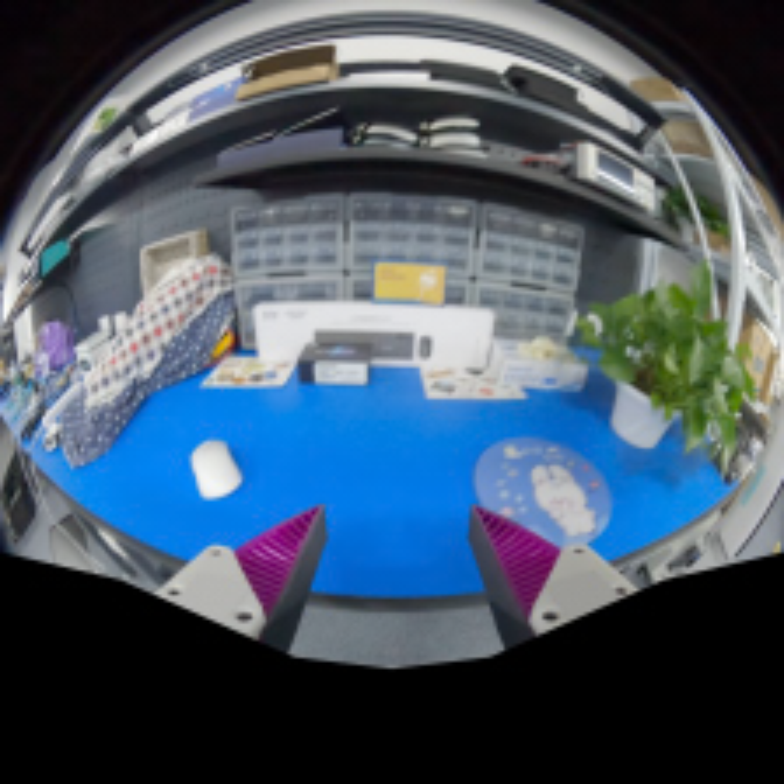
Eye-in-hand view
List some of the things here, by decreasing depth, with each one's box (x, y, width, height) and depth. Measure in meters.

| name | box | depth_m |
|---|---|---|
| clear plastic box | [472, 280, 102, 60] | 0.687 |
| clear plastic box | [234, 276, 109, 74] | 0.665 |
| clear plastic box | [346, 273, 126, 31] | 0.660 |
| clear plastic box | [476, 203, 108, 87] | 0.602 |
| clear plastic box | [231, 196, 112, 80] | 0.602 |
| clear plastic box | [346, 192, 130, 84] | 0.592 |
| yellow card | [374, 262, 70, 42] | 0.592 |
| polka dot cloth | [84, 256, 147, 154] | 0.589 |
| small black box | [298, 343, 73, 42] | 0.581 |
| round mouse pad | [476, 438, 136, 108] | 0.359 |
| white computer mouse | [189, 441, 53, 59] | 0.340 |

